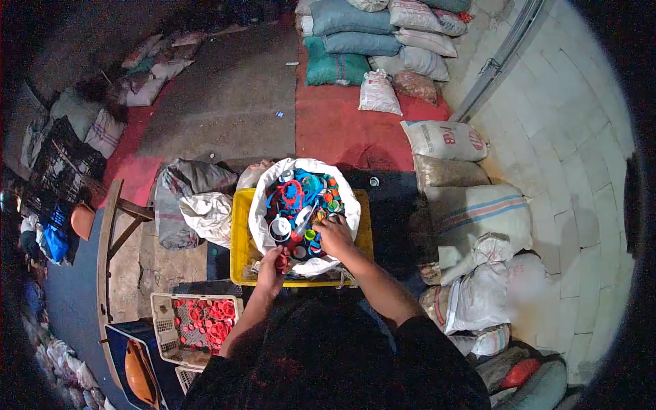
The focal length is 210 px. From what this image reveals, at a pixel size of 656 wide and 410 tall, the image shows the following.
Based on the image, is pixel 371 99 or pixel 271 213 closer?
pixel 271 213

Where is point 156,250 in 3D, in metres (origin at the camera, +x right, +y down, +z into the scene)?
(-1.403, 0.376, 1.346)

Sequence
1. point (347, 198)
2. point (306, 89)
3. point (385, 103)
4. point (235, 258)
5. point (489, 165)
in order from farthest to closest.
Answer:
1. point (306, 89)
2. point (385, 103)
3. point (489, 165)
4. point (235, 258)
5. point (347, 198)

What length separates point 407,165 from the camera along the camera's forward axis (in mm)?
1598

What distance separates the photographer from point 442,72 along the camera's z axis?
68.15 inches

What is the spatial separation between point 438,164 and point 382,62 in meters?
1.410

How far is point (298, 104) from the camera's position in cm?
181.1

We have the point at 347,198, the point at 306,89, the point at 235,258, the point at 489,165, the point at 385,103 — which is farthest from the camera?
the point at 306,89

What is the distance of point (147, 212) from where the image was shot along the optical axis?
1.236 metres

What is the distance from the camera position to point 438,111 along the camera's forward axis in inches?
71.81

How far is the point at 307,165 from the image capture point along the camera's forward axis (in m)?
0.694

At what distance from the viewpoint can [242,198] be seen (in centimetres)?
89.5

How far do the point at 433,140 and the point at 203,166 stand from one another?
1.772 m

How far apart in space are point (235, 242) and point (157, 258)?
3.814ft

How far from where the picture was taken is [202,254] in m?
1.321

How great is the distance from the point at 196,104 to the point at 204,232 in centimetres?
152.5

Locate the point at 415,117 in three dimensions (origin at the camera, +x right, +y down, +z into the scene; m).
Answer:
(0.960, -0.905, 1.839)

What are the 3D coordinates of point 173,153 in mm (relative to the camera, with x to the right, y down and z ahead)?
(-1399, -501, 1585)

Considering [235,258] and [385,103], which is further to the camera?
[385,103]

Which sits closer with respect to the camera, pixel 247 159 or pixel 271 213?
pixel 271 213

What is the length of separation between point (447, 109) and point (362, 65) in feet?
3.376

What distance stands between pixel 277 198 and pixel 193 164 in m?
0.950

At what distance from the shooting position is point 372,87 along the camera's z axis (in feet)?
5.704
